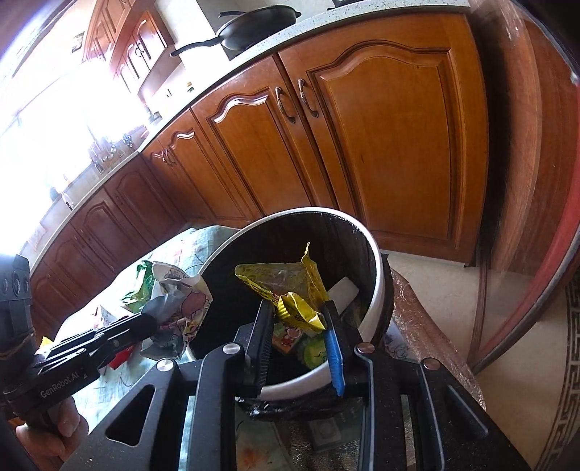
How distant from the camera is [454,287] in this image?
0.528m

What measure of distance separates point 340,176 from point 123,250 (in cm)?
142.1

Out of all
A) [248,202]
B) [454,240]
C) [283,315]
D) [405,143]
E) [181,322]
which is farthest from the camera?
[248,202]

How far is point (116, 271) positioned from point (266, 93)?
55.90 inches

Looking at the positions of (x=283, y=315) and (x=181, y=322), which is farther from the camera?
(x=181, y=322)

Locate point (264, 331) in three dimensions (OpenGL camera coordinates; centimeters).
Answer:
(-1.3, -3.7, -9.4)

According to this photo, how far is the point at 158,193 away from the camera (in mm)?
1317

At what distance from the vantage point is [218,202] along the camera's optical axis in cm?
106.4

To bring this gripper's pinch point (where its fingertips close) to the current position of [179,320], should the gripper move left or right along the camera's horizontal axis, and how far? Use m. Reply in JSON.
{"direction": "left", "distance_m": 0.089}

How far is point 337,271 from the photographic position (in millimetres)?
274

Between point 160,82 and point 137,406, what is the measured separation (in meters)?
2.140

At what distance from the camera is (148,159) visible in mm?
1148

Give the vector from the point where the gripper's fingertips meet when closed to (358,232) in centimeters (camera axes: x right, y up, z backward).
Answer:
(5.6, 5.1, -6.2)

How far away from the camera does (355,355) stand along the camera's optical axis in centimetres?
7.9

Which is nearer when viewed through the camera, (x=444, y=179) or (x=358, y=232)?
(x=358, y=232)

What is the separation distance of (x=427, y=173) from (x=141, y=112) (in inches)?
93.23

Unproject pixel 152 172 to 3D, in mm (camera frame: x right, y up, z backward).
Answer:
(-966, 519, -1249)

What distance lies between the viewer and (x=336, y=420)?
0.795ft

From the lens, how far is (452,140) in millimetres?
333

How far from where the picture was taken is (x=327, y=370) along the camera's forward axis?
11.8 cm

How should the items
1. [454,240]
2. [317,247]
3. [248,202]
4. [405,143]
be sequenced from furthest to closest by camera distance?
[248,202] → [454,240] → [405,143] → [317,247]

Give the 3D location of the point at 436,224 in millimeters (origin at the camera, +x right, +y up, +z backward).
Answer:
(381, 63, -505)

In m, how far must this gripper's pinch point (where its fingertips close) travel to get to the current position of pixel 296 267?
0.028

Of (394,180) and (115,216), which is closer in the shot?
(394,180)

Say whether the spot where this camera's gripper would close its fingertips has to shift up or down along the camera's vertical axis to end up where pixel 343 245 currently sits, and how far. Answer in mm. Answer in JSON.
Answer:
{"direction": "up", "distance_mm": 39}

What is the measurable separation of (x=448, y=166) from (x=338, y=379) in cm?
50.1

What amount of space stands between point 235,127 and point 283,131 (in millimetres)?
188
